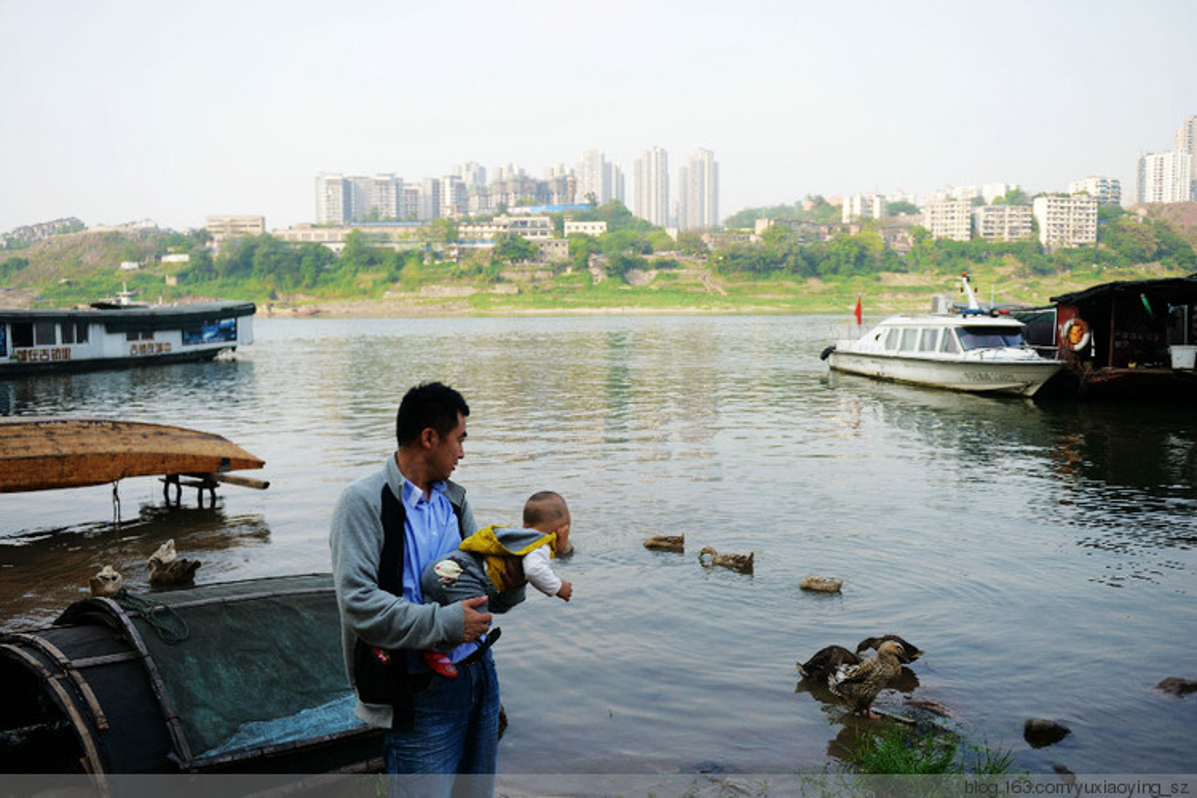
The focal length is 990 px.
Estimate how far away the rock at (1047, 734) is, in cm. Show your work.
Edges: (1022, 730), (1070, 733)
Actual size ≈ 33.7 cm
Apparent size = √((1070 − 1022)² + (733 − 730)²) = 48 px
Distance from the camera = focal length × actual size / apparent size = 990 × 33.7 / 48 = 695.1 cm
